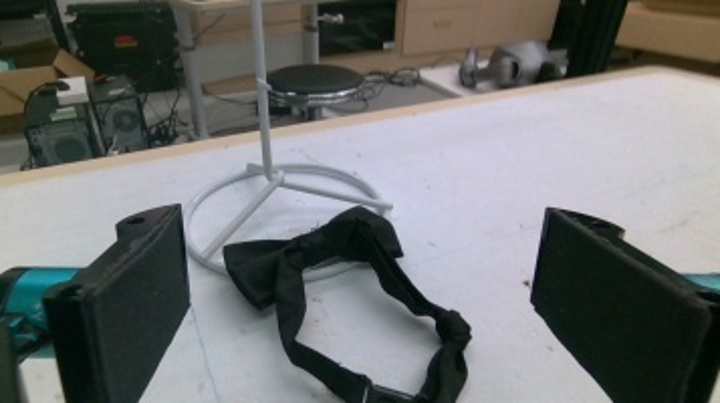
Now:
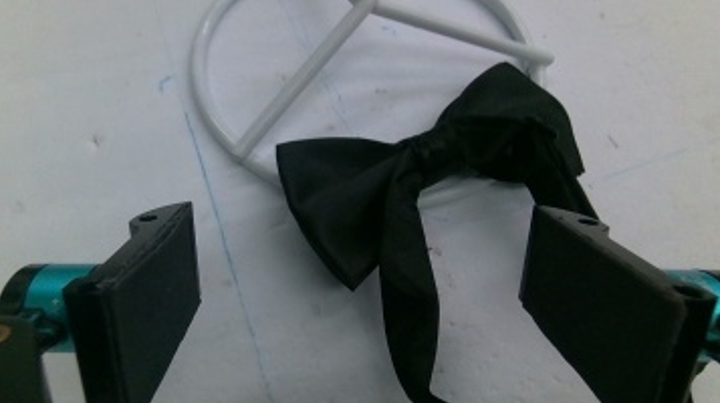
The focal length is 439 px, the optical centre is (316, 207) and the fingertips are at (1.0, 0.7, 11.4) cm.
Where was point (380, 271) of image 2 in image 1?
[274, 296]
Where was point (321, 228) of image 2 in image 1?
[244, 277]
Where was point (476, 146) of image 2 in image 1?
[335, 240]
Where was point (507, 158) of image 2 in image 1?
[354, 246]
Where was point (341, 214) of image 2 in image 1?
[256, 273]
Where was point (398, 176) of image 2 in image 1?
[285, 251]
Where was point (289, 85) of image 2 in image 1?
[233, 221]
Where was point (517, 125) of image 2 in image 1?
[352, 224]
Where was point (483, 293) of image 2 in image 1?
[347, 320]
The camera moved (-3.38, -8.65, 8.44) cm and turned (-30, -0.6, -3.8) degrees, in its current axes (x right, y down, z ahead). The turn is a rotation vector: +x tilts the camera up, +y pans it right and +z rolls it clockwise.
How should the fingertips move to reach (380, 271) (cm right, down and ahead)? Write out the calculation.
In image 1: (274, 296)
Lens distortion: small
Corrected for the turn = (274, 296) rotated by (30, 0.6, 3.8) degrees = (279, 57)
Disparity in y = 57 - 271 = -214 px
Pixels from centre = 57 - 207 = -150 px
Depth = (focal length * move down - pixels from centre * move ahead) / disparity = (439 * (-8.65) - (-150) * 8.44) / (-214) = (-3797.35 - (-1266)) / (-214) = -2531.35 / (-214) = 11.8 cm
Right of the camera = (x - centre x) * depth / focal length = (380 - 316) * 11.8 / 439 = 1.7 cm
Down from the camera = (y - centre y) * depth / focal length = (271 - 207) * 11.8 / 439 = 1.7 cm
Offset = (right, down, depth) - fingertips = (1.7, 1.7, 11.8) - (1.0, 0.7, 11.4) = (0.7, 1.0, 0.4) cm
Would closing now pinch that exact spot? maybe
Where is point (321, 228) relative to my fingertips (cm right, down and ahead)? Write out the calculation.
In image 1: (244, 277)
Lens distortion: small
Corrected for the turn = (244, 277) rotated by (30, 0.6, 3.8) degrees = (248, 34)
Disparity in y = 34 - 228 = -194 px
Pixels from centre = 34 - 207 = -173 px
Depth = (focal length * move down - pixels from centre * move ahead) / disparity = (439 * (-8.65) - (-173) * 8.44) / (-194) = (-3797.35 - (-1460.12)) / (-194) = -2337.23 / (-194) = 12.0 cm
Right of the camera = (x - centre x) * depth / focal length = (321 - 316) * 12.0 / 439 = 0.1 cm
Down from the camera = (y - centre y) * depth / focal length = (228 - 207) * 12.0 / 439 = 0.6 cm
Offset = (right, down, depth) - fingertips = (0.1, 0.6, 12.0) - (1.0, 0.7, 11.4) = (-0.9, -0.1, 0.6) cm
Would closing now pinch that exact spot? maybe
